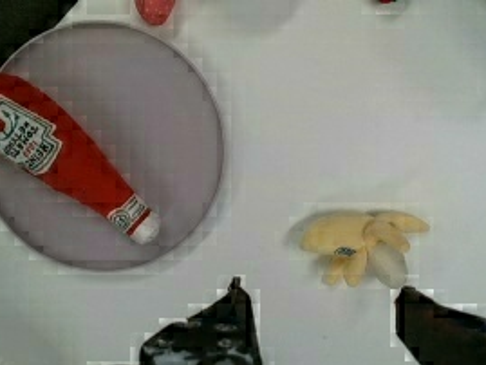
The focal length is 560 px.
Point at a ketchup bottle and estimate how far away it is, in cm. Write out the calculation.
Location: (56, 158)
Edge pixels: (48, 184), (83, 131)
Size in the image = √((83 − 48)² + (184 − 131)²) = 64 px
Physical size ≈ 5.8 cm
Distance from the camera = focal length × physical size ÷ size in the image = 560 × 5.8 ÷ 64 = 50.8 cm
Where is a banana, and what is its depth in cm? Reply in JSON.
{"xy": [362, 244], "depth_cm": 56.4}
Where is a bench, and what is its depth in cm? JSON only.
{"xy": [477, 163], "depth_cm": 59.7}
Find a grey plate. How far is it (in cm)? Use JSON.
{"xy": [188, 109], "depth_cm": 57.2}
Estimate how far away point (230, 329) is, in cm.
13.0
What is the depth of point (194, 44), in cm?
59.0
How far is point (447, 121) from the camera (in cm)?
59.6
